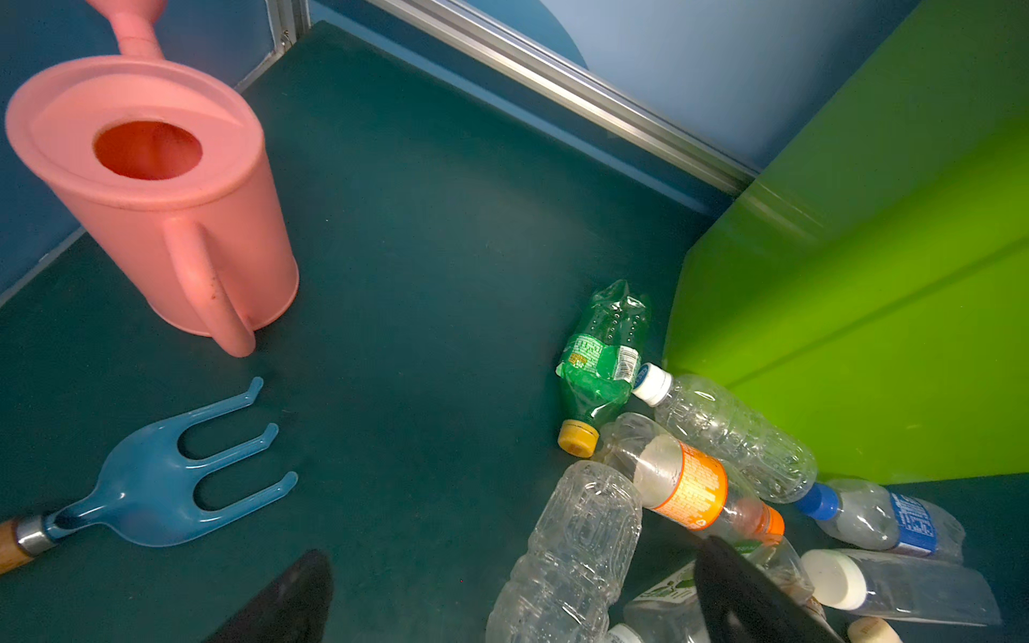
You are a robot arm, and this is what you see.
If the crushed green bottle near <598, 367> were picked up and set down at the blue-capped bottle near <884, 521>, which way would it have moved across the image: left or right?
A: left
B: right
B
Is the crushed green bottle near <598, 367> too wide to go between the gripper's fingers at their full opening of 4.7in?
A: No
B: Yes
A
Up or down in the image: which way must the crushed green bottle near <598, 367> move to reach the blue-capped bottle near <884, 521>?
A: down
B: up
A
